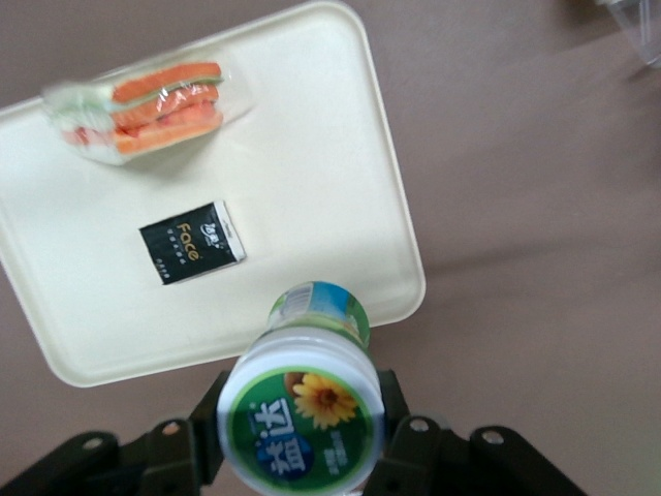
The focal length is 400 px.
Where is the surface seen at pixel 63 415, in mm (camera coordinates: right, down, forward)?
(-287, 177, 416)

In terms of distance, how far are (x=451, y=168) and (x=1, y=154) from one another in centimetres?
40.2

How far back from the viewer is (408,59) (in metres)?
0.313

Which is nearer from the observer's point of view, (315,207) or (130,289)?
(315,207)

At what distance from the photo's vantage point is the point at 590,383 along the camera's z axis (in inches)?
14.13

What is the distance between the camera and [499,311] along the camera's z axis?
352 millimetres

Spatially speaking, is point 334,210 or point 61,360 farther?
point 61,360

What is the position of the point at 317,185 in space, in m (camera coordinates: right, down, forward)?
(-0.015, -0.054, 0.339)

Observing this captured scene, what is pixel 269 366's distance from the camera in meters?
0.124

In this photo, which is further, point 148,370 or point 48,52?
point 148,370

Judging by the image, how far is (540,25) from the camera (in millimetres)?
298

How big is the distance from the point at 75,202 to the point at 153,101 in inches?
6.18

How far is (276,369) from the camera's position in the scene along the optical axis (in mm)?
124

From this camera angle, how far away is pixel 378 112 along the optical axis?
32.2 centimetres

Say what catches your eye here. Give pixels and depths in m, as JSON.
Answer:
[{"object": "green gum", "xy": [303, 413], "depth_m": 0.126}]

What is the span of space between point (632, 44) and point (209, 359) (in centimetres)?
44.1

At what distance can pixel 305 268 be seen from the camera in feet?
1.167

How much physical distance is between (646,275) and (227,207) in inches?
14.27
